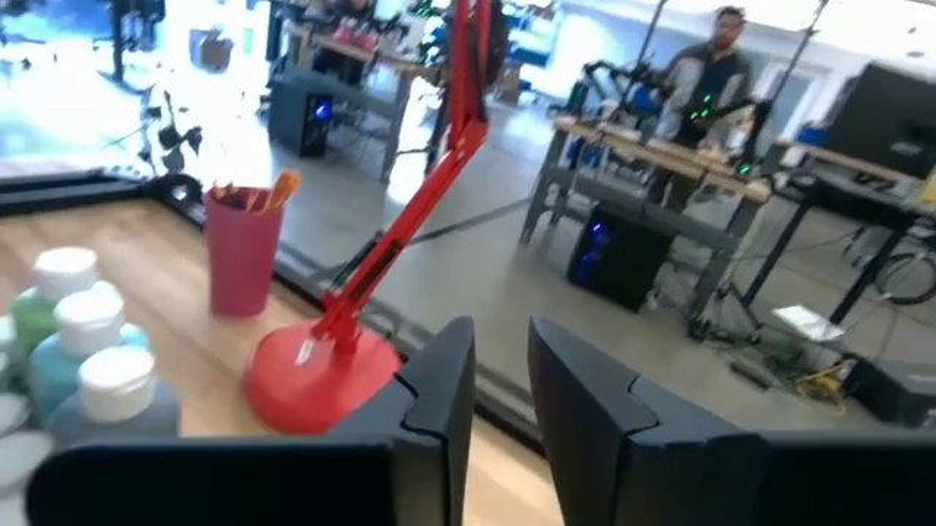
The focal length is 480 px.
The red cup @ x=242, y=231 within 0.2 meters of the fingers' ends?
no
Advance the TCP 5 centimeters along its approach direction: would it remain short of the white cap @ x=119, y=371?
yes
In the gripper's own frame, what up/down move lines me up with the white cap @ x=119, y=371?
It's 0.066 meters down in the gripper's frame.
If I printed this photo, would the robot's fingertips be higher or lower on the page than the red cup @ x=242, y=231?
The robot's fingertips are lower in the photo.
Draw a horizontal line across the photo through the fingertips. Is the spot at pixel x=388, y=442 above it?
No.
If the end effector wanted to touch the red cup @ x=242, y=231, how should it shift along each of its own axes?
Move the gripper 0.233 meters left, 0.085 meters down and 0.353 meters forward.
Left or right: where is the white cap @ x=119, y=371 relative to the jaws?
Left, that's it.
